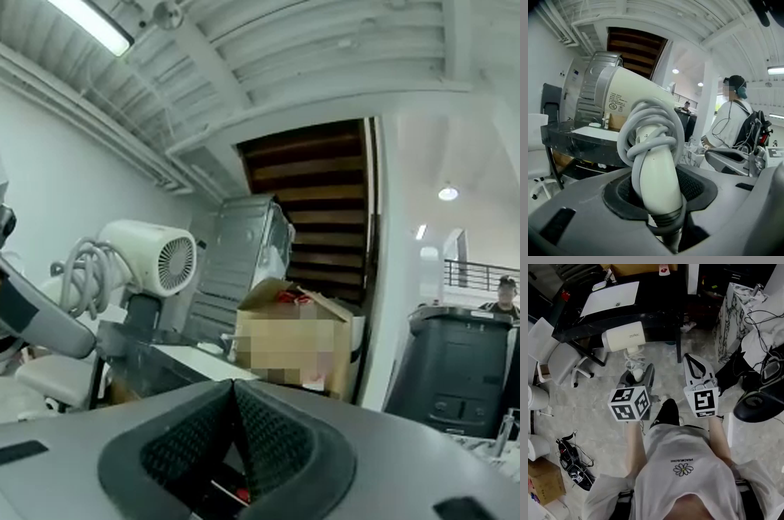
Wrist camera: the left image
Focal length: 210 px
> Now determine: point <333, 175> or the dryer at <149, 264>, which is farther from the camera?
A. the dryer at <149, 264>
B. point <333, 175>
B
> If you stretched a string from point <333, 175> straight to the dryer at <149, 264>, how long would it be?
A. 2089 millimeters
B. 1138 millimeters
A
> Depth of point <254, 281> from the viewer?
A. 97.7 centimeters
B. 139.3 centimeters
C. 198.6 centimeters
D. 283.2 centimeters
B
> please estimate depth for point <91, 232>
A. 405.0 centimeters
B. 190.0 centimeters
B
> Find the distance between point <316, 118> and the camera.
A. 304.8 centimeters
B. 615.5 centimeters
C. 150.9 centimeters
C
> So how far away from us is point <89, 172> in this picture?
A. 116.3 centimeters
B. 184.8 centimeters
B
